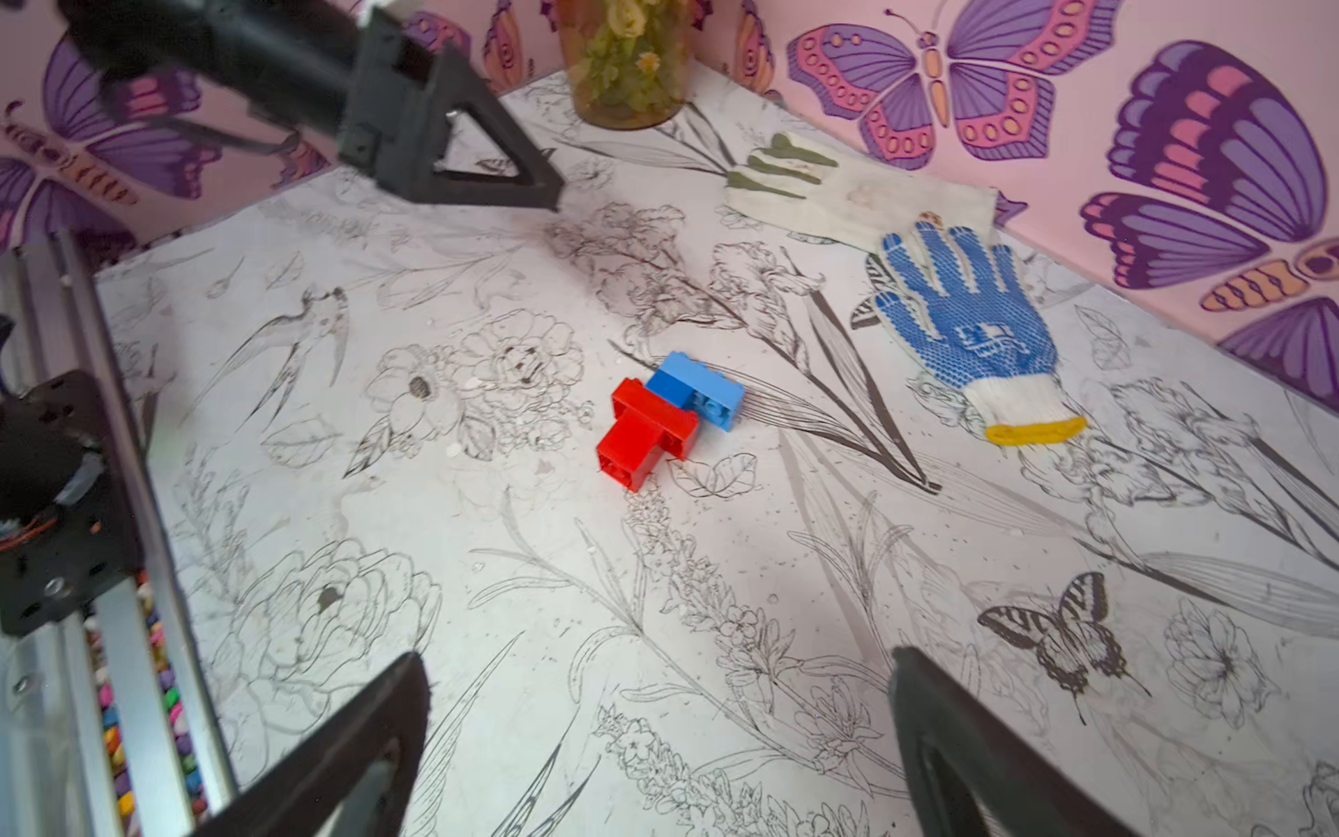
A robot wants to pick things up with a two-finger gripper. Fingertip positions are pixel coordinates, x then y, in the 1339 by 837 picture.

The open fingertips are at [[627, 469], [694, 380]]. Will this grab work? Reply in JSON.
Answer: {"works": false, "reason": "finger_hits_object"}

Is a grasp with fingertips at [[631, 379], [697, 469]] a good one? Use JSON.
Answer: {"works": true}

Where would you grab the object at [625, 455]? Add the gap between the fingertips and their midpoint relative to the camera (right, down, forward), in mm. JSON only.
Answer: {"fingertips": [[643, 377], [671, 481]], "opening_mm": 86, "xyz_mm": [-2, 10, 354]}

